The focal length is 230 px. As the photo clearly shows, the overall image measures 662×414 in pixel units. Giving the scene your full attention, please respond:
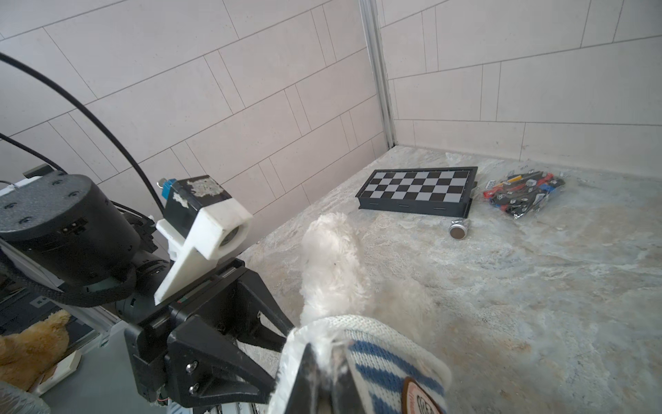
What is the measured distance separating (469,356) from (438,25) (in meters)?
0.670

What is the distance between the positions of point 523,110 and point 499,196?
0.722 ft

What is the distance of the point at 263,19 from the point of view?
0.584 m

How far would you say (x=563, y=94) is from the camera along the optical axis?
1.470ft

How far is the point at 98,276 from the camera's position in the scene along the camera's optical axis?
6.98 inches

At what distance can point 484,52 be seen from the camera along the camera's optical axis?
517mm

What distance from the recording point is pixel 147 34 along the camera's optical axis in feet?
1.627

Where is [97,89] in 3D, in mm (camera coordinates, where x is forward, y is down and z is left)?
(486, -262, 460)

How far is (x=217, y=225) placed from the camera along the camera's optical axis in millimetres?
136

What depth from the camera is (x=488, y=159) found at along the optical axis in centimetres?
58.3

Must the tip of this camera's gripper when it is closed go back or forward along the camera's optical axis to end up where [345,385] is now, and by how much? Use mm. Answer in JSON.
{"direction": "back", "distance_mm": 25}

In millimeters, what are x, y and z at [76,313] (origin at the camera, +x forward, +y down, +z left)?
(571, 206, 596)

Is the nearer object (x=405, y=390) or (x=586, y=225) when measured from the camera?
(x=405, y=390)

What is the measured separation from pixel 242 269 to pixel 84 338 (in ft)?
2.393

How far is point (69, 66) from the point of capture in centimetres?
45.8

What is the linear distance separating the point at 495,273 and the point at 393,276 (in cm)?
15.5

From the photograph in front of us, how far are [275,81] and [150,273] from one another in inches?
23.61

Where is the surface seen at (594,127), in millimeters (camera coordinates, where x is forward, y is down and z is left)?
(435, -167, -513)

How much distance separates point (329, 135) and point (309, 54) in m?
0.217

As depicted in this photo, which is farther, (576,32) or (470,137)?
(470,137)

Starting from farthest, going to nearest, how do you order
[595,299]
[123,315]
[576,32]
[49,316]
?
[49,316] > [576,32] > [595,299] > [123,315]

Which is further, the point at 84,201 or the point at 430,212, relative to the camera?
the point at 430,212

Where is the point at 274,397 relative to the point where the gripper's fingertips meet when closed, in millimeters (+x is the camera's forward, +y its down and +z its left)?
(21, 31, 21)

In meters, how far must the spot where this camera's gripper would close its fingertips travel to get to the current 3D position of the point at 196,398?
0.124

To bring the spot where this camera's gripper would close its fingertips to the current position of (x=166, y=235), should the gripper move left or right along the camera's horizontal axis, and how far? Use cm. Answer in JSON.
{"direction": "left", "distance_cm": 9.6}

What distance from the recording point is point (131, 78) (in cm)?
50.5

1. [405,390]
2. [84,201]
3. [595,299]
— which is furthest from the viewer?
[595,299]
